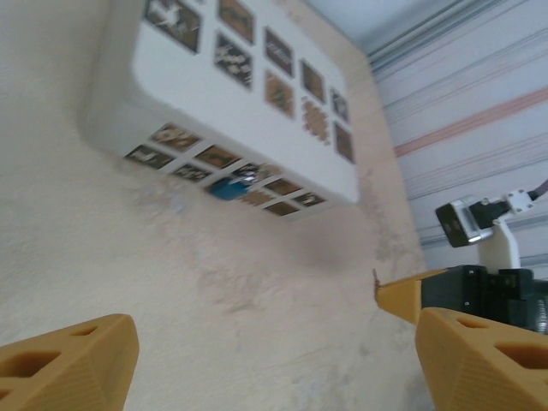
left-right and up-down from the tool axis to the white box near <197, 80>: 1.9 in left, 1.9 in up
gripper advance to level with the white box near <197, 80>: 6.2 in
